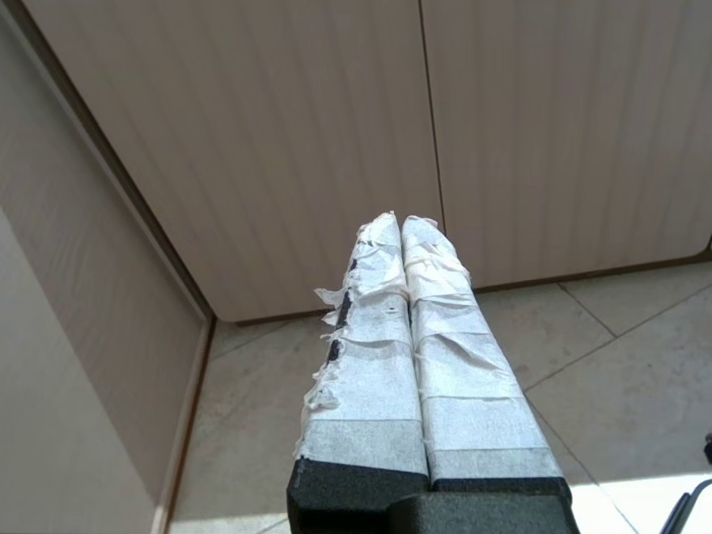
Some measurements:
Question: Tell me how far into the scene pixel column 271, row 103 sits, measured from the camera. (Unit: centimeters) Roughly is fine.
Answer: 63 centimeters

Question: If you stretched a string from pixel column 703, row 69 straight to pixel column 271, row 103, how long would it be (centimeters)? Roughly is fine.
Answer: 52 centimeters

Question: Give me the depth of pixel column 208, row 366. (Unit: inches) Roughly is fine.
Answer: 37 inches

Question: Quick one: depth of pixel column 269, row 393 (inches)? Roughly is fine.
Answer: 34 inches

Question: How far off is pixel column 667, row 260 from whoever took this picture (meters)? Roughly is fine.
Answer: 0.85 meters

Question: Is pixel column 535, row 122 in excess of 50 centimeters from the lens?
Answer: yes

